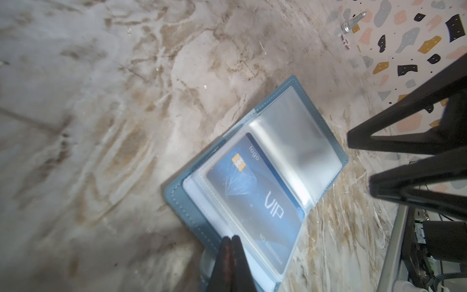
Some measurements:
Q1. What is the card seen at (x=255, y=197)'s position relative to the fingertips, in the tool frame, in metres? Reply in plain English.
A1. 0.017m right, 0.008m up and 0.028m forward to reach the card seen at (x=255, y=197).

